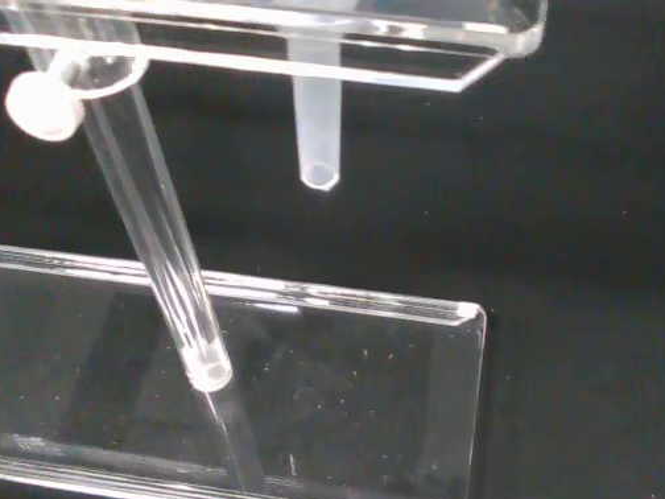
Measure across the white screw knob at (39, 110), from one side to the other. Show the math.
Real size ~ 1.3 cm
Edges: (22, 130), (64, 83)
Size in the image = sqrt((64 - 22)**2 + (130 - 83)**2) = 63 px
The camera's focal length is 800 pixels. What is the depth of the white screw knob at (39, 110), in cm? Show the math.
Distance from the camera = focal length * real size / size in the image = 800 * 1.3 / 63 = 16.5 cm
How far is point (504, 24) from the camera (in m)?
0.122
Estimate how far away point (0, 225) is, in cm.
35.4
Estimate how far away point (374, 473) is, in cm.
28.0
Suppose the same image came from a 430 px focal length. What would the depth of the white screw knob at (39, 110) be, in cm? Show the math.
Distance from the camera = focal length * real size / size in the image = 430 * 1.3 / 63 = 8.9 cm
